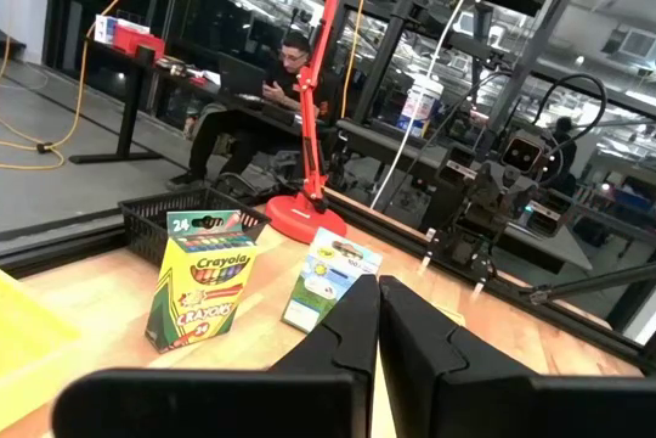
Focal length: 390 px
lateral correction for the green-and-yellow cardboard crayon box @ x=210, y=251	Left
distance from fingertips to the basket @ x=11, y=344	28 centimetres
